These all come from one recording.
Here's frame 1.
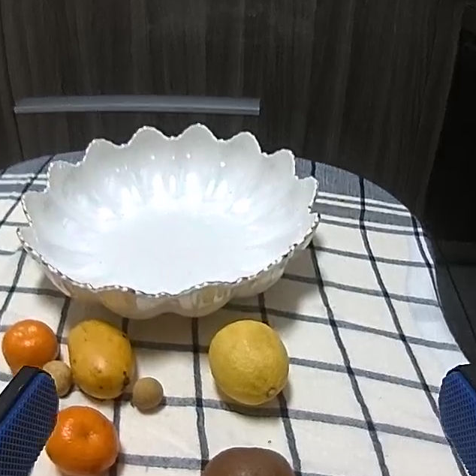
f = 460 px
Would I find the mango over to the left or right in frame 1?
left
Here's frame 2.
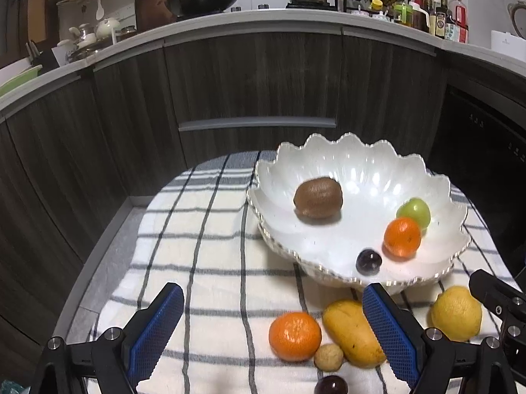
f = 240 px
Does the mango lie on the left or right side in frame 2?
right
